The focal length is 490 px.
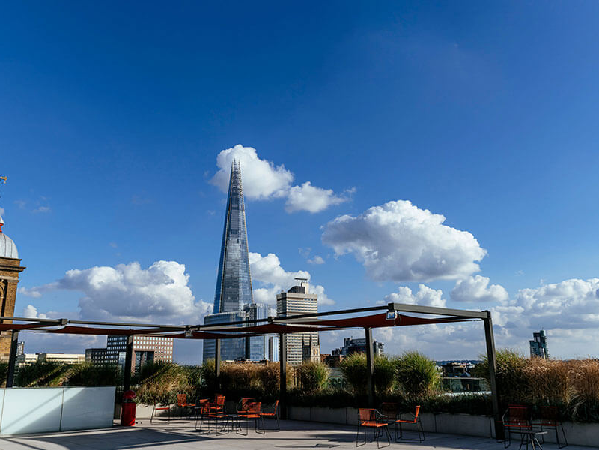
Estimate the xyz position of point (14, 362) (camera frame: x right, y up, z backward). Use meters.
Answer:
(-6.81, -3.30, -11.41)

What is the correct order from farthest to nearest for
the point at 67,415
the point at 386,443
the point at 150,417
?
the point at 150,417
the point at 67,415
the point at 386,443

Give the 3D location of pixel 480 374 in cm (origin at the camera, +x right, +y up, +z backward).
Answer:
(380, -316, -1035)

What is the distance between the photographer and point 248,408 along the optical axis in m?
11.6

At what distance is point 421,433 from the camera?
1006 centimetres

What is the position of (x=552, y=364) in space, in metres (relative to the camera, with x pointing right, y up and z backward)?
(4.62, -2.55, -9.02)

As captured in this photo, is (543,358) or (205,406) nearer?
(543,358)

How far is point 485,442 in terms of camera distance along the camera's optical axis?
8751mm

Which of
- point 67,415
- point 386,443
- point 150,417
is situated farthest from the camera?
point 150,417

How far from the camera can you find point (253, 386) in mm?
14832

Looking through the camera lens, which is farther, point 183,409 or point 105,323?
point 183,409

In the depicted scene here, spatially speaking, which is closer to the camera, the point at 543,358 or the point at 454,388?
the point at 543,358

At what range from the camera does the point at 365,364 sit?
12.1 metres

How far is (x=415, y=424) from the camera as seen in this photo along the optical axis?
10311 millimetres

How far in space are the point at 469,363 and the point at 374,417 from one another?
3762 millimetres

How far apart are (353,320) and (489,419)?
123 inches

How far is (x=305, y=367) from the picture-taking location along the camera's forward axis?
13.4 meters

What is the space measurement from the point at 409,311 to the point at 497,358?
3.05 metres

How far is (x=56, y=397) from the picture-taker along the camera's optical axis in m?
10.7

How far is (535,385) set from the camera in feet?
29.8

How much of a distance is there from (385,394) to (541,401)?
353cm

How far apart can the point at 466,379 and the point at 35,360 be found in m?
12.2

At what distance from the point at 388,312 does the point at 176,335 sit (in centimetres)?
671
